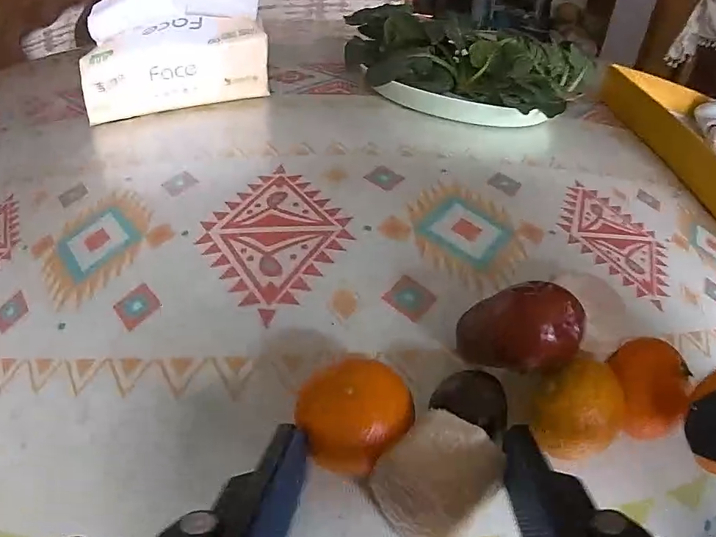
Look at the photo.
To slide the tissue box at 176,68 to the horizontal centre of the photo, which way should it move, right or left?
right
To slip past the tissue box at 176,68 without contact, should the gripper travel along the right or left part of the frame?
right
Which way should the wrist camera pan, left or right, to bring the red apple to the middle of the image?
right
